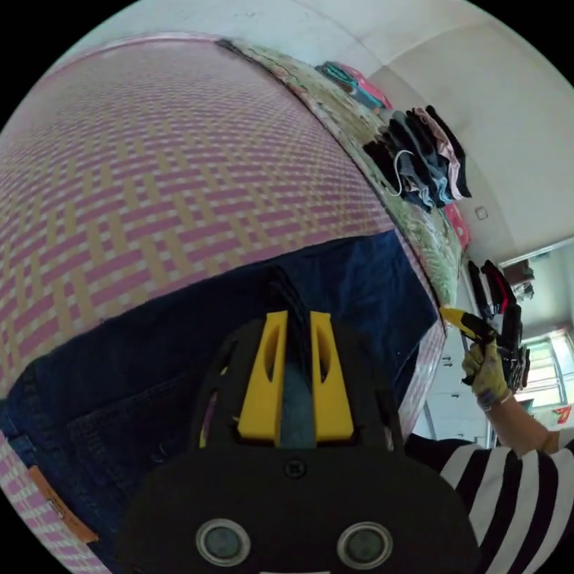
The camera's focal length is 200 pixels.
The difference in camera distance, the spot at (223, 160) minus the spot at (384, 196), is -9.2 in.
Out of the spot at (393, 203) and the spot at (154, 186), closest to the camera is the spot at (154, 186).
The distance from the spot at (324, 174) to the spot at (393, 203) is 9.5 in.
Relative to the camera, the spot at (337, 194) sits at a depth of 14.0 in.
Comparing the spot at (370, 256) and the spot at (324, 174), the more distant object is the spot at (324, 174).
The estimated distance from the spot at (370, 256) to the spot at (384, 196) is 11.3 in.
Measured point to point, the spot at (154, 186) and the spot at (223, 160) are 4.1 in apart.
